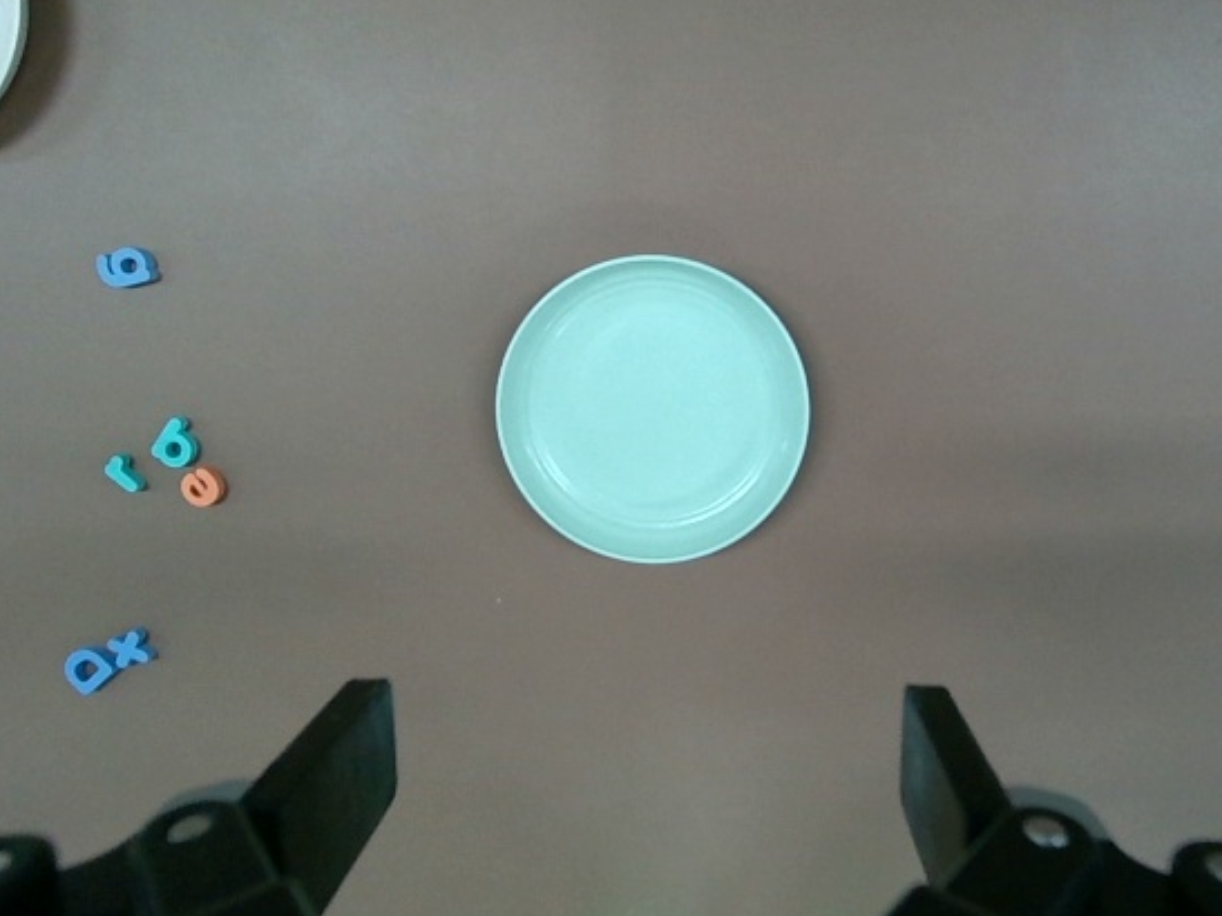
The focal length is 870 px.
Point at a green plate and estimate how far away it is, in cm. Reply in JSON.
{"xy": [651, 398], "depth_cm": 56.8}
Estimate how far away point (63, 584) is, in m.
0.604
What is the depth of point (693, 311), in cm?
55.6
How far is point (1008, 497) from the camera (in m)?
0.578
